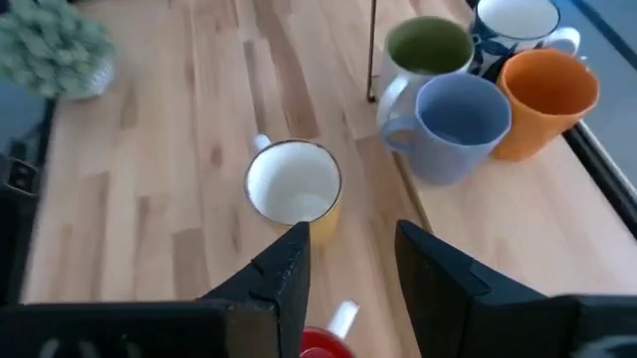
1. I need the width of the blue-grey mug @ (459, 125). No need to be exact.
115 millimeters
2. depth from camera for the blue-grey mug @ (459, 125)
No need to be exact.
364 millimeters
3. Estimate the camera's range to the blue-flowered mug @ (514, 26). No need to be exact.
333 millimeters
